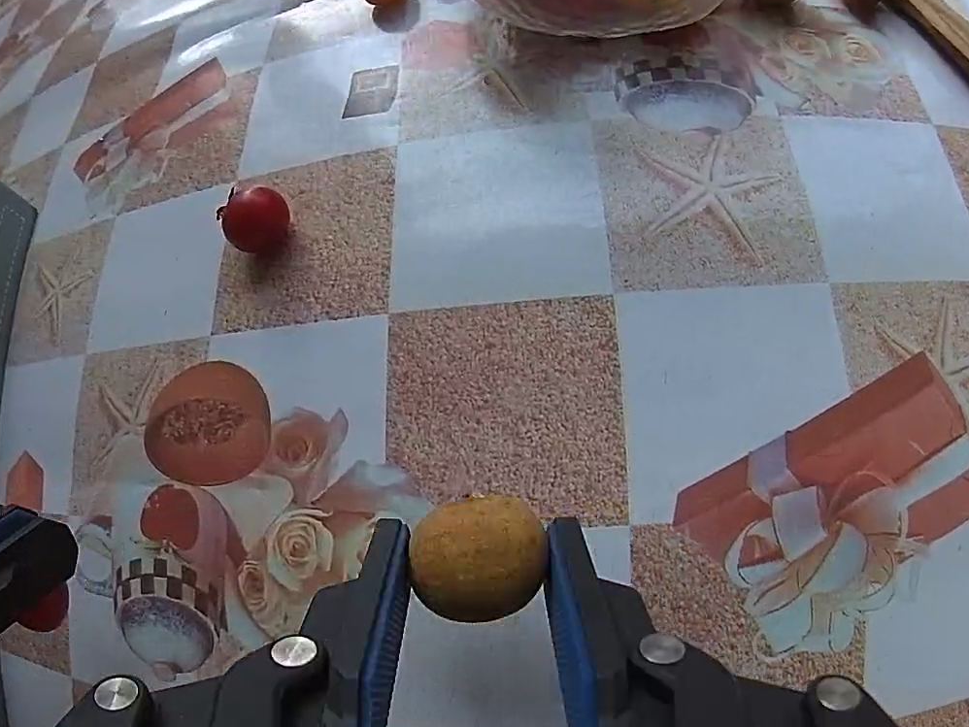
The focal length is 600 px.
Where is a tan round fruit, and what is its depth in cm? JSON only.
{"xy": [480, 550], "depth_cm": 10.6}
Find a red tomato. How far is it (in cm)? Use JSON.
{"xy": [253, 217], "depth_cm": 17.7}
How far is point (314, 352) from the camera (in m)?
0.179
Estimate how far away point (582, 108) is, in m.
0.182
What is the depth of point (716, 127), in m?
0.171
